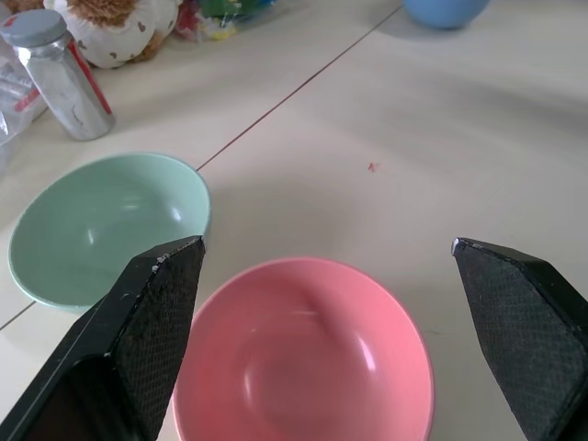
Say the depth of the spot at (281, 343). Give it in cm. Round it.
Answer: The depth is 23cm.
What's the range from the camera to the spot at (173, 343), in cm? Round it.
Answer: About 8cm.
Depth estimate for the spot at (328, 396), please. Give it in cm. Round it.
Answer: Approximately 22cm.
